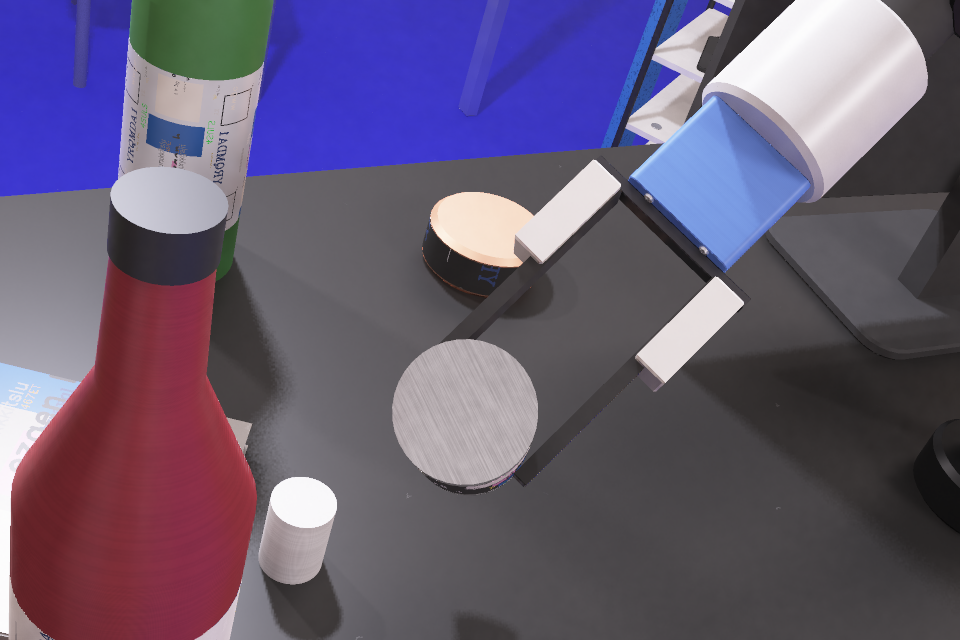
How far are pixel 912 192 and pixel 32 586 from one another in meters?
0.724

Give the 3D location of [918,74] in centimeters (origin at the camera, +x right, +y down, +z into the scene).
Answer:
(19.6, -11.0, 53.0)

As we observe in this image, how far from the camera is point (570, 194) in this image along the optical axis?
0.529m

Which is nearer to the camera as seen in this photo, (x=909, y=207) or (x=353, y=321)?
(x=353, y=321)

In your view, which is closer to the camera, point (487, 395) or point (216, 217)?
point (216, 217)

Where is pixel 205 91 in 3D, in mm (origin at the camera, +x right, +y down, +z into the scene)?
(-152, -127, 659)

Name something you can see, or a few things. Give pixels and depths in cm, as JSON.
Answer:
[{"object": "can", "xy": [474, 240], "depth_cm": 80.7}]

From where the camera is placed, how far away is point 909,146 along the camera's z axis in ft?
2.799

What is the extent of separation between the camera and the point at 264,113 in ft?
8.828

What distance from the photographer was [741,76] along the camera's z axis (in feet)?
1.728

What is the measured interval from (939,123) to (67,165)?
1.901 m

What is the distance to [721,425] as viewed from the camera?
2.555ft

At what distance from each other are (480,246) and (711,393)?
185 millimetres

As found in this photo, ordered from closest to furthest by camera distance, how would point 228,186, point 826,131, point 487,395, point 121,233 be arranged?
point 121,233 → point 487,395 → point 826,131 → point 228,186

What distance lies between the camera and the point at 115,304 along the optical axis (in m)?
0.319

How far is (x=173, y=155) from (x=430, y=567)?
0.276m

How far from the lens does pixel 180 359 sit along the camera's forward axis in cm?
33.0

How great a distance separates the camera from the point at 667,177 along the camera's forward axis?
53.1 centimetres
